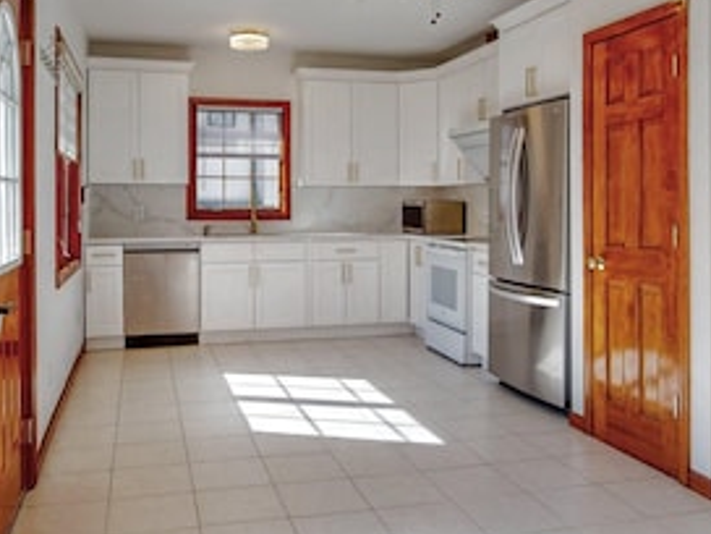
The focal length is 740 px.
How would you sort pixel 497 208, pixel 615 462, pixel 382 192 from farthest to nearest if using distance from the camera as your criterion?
pixel 382 192, pixel 497 208, pixel 615 462

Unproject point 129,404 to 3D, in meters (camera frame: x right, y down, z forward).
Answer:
(-1.36, 0.80, 4.47)

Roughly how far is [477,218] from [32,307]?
4.18 meters

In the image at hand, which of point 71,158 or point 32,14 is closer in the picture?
point 32,14

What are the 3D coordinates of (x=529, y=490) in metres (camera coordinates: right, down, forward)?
(0.72, 0.92, 3.24)

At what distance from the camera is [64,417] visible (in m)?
4.18

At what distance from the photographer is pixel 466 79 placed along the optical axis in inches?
229

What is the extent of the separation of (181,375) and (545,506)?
2.89m

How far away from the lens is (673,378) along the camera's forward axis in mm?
3366

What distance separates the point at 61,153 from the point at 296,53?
2.98 metres

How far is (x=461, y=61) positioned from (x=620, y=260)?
8.94 feet

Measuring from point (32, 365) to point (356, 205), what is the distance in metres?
4.23

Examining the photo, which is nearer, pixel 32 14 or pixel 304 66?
pixel 32 14

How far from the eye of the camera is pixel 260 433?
157 inches

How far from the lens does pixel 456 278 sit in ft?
18.3

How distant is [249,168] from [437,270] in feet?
6.73

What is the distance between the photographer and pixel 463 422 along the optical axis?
420 cm

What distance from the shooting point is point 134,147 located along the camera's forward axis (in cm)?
608

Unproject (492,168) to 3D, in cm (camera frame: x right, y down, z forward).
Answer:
(88, -65, 477)

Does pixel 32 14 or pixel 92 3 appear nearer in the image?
pixel 32 14

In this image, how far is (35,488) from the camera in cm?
321

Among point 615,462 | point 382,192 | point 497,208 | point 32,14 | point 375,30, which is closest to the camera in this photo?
point 32,14

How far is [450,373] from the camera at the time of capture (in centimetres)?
534
